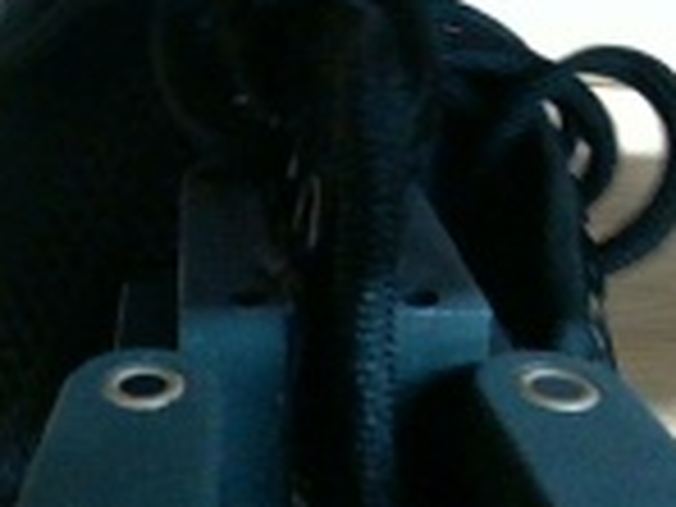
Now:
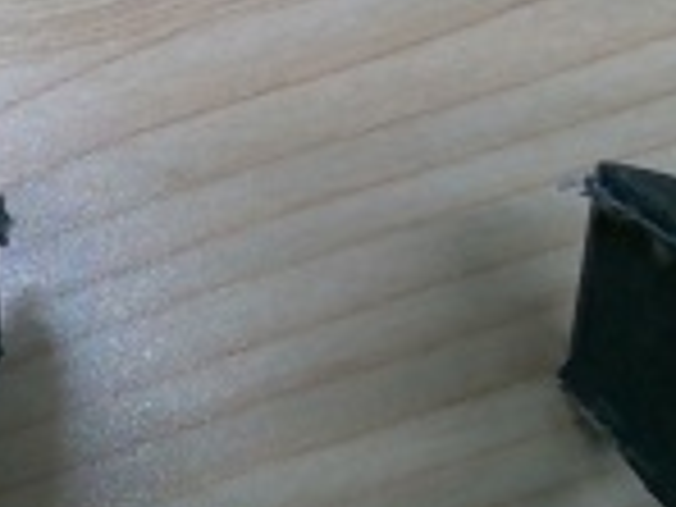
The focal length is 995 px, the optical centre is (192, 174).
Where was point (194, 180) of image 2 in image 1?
out of view
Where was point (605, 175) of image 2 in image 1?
on the gripper
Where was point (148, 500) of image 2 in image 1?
out of view
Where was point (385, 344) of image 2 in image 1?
out of view
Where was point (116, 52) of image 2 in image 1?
out of view
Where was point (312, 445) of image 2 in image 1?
out of view
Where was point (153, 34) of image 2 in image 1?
out of view
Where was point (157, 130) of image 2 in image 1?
out of view
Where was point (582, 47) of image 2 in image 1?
out of view
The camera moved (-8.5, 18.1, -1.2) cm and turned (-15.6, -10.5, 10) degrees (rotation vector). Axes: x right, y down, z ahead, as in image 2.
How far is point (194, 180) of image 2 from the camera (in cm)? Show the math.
Match in image 1: out of view, so can't triangulate
Depth by eye ~ 11.9 cm
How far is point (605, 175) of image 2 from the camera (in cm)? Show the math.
Match in image 1: it moves with the camera, so can't triangulate
Depth by eye ~ 9.0 cm
